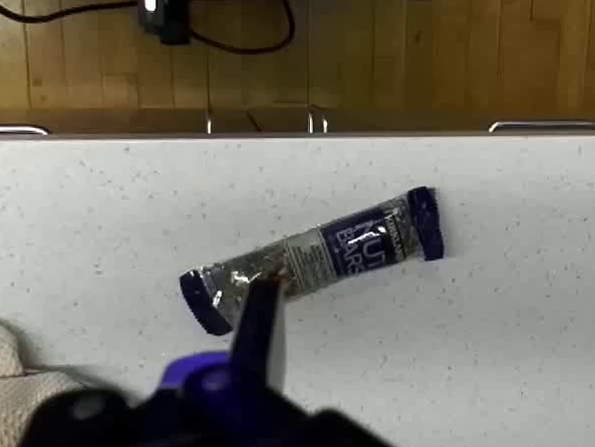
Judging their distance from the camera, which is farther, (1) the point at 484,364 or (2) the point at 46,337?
(1) the point at 484,364

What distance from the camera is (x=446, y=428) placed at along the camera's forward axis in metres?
0.49

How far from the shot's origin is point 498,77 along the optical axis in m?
1.35

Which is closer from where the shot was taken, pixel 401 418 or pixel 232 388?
pixel 232 388

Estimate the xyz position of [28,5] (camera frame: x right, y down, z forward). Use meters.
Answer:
(-0.447, -0.363, 1.244)

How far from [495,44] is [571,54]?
154mm

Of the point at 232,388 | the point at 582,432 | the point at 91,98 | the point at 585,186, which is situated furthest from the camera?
the point at 91,98

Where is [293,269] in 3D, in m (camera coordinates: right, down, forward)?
(-0.002, 0.028, 0.438)

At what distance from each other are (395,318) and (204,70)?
2.983 feet

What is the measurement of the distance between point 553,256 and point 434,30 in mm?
923

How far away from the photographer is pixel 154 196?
437 millimetres

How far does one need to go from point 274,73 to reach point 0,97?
46.3 cm

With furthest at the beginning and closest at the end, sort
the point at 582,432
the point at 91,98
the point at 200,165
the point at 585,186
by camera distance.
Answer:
the point at 91,98 → the point at 582,432 → the point at 585,186 → the point at 200,165

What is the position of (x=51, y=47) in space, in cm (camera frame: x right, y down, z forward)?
(-41.2, -29.6, 125.2)

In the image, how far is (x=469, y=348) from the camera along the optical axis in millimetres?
482

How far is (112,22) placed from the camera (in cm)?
125.4

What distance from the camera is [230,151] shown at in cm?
43.6

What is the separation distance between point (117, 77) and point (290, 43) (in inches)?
12.03

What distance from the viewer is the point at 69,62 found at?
126.0 centimetres

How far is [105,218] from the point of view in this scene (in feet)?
1.43

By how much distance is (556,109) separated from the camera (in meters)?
1.37

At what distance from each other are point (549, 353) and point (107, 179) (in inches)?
12.26

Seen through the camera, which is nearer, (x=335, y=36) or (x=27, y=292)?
(x=27, y=292)
